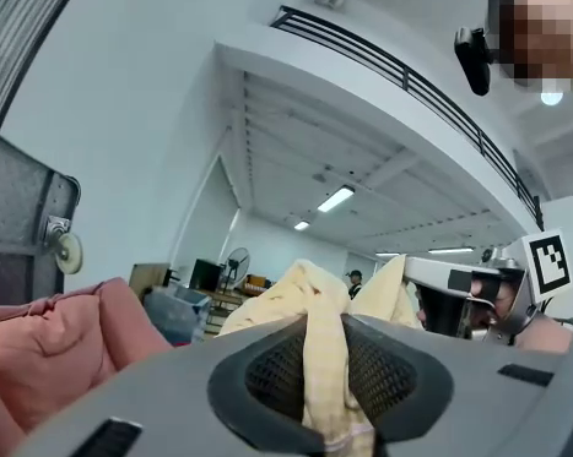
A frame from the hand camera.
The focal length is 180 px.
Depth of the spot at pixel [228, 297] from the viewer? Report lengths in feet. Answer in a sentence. Relative to the camera, the spot at pixel [228, 297] sits at a depth of 8.7 ft.
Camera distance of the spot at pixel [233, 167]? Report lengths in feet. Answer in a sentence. The spot at pixel [233, 167] lies at roughly 11.1 ft from the camera.
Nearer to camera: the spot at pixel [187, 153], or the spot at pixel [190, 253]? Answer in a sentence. Measured from the camera, the closer of the spot at pixel [187, 153] and the spot at pixel [190, 253] is the spot at pixel [187, 153].
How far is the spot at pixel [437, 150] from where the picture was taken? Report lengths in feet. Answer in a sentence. Along the camera's viewing axis, the spot at pixel [437, 150] is 4.2 ft out.
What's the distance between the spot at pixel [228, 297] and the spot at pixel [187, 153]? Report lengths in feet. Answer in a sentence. The 3D distance between the spot at pixel [228, 297] and the spot at pixel [187, 153] comes to 6.4 ft.
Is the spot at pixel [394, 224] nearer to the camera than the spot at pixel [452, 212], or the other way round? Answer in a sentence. Of the spot at pixel [452, 212] and the spot at pixel [394, 224], the shallower in depth is the spot at pixel [452, 212].
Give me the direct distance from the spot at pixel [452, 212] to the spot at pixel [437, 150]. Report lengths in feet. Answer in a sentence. The distance of the spot at pixel [452, 212] from the spot at pixel [437, 150] is about 6.6 ft.
